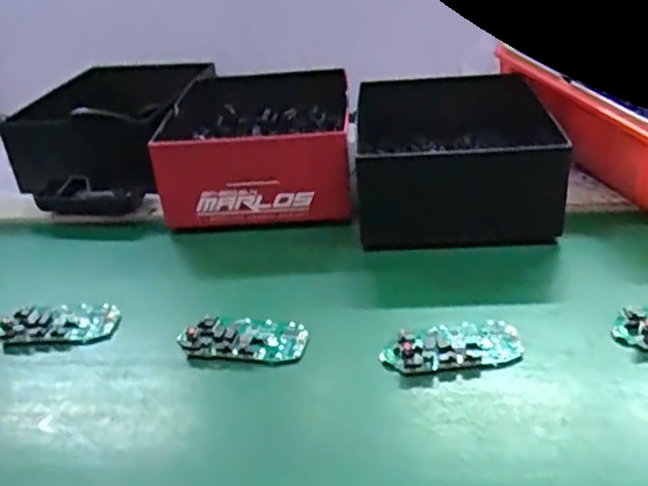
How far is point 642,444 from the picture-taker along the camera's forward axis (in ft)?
1.321

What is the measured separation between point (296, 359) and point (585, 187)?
369mm

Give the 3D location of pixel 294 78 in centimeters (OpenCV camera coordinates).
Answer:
(-3.6, -20.4, 83.1)

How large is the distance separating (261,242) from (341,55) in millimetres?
734

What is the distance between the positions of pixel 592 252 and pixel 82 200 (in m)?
0.507

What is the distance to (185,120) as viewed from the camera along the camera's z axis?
0.767m

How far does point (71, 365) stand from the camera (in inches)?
20.19

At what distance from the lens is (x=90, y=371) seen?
50.5 cm

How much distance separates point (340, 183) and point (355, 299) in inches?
5.82

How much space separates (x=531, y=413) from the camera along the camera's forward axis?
1.412 ft

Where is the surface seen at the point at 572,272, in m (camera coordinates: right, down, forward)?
(0.212, 0.025, 0.572)

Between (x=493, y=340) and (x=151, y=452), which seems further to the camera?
(x=493, y=340)

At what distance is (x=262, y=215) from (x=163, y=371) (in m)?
0.208

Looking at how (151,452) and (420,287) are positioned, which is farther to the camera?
(420,287)

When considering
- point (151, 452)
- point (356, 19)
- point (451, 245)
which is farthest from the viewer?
point (356, 19)

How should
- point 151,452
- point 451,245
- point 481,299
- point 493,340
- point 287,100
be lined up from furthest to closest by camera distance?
point 287,100 → point 451,245 → point 481,299 → point 493,340 → point 151,452

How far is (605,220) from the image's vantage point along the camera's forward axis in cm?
63.2

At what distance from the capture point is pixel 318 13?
125.5 cm

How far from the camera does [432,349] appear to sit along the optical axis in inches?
18.78

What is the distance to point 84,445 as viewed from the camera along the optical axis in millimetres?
447

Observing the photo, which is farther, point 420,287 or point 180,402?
point 420,287

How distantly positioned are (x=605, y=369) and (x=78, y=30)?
107.9 cm

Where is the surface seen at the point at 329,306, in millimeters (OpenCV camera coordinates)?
(5, 51, 543)
